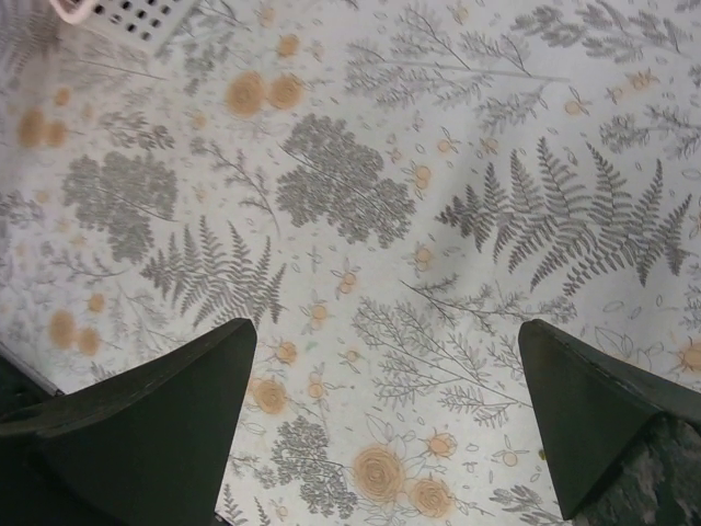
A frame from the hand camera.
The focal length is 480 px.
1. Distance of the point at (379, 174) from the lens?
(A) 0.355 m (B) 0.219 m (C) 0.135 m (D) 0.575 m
(A) 0.355 m
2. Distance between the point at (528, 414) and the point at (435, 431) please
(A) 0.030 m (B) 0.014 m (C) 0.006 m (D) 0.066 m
(D) 0.066 m
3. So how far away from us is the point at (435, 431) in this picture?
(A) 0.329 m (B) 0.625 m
(A) 0.329 m
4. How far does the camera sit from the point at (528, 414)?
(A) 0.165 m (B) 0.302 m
(B) 0.302 m
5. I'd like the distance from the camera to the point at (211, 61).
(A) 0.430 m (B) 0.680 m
(A) 0.430 m
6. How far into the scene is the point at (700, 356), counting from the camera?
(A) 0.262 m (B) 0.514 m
(A) 0.262 m
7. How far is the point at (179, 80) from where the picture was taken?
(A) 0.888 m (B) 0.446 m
(B) 0.446 m
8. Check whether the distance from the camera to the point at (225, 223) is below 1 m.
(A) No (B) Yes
(B) Yes
